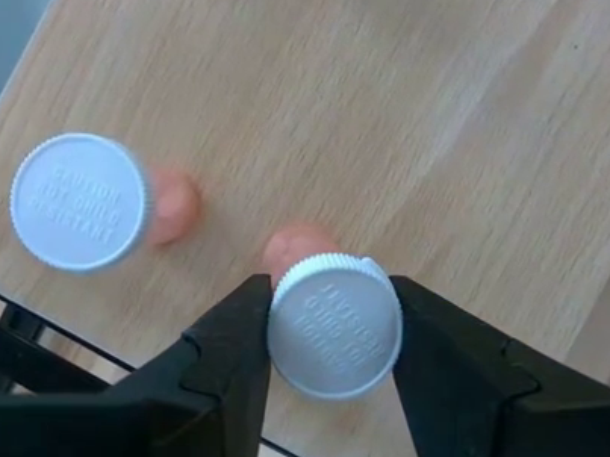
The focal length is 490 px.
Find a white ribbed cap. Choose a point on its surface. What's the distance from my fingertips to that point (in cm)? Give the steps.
Where the fingertips would meet: at (337, 300), depth ≈ 11.0 cm
White ribbed cap: at (332, 324), depth ≈ 8.7 cm
Forward = object depth − fingertip depth = 8.7 − 11.0 = -2.3 cm
Right of the fingertips ≈ -0.3 cm
Down from the fingertips ≈ 0.1 cm
Total distance = √(forward² + right² + down²) = √((-2.3)² + (-0.3)² + 0.1²) = 2.3 cm
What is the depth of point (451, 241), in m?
0.150
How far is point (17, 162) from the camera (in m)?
0.153
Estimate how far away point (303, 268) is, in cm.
8.9
